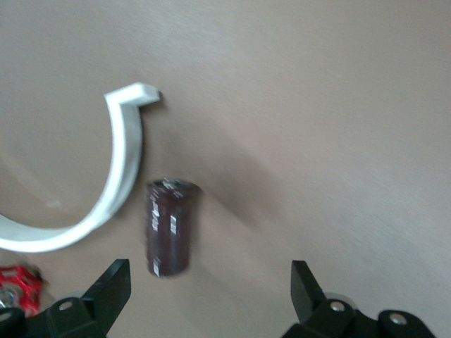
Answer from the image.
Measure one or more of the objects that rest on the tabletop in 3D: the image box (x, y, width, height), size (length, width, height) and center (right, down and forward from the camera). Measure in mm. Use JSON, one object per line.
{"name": "dark brown cylinder", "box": [146, 179, 51, 98], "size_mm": [58, 27, 34], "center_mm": [-35, 37, 185]}

